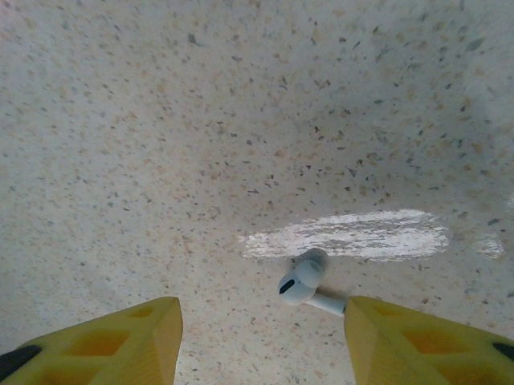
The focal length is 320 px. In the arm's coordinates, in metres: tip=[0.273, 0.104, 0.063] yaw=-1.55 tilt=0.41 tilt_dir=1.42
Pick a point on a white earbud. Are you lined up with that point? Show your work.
White earbud: at (299, 285)
Going straight down, the gripper lands at: (310, 231)
Error right in the image: about -0.001 m
Error up in the image: about -0.021 m
Image right, in the arm's axes = (cos(yaw), sin(yaw)) = (cos(-1.55), sin(-1.55)) = (0.021, -1.000)
Image up, in the arm's axes = (-sin(yaw), cos(yaw)) = (1.000, 0.021)
Move = error right * image right + error up * image up = -0.001 * (0.021, -1.000) + (-0.021) * (1.000, 0.021) = (-0.021, 0.001) m
Goal = tip + move = (0.273, 0.104) + (-0.021, 0.001) = (0.252, 0.105) m
Distance to move = sqrt((-0.021)^2 + 0.001^2) = 0.021 m
Lined up (within 0.02 m)? 0.021 >= 0.02, so no
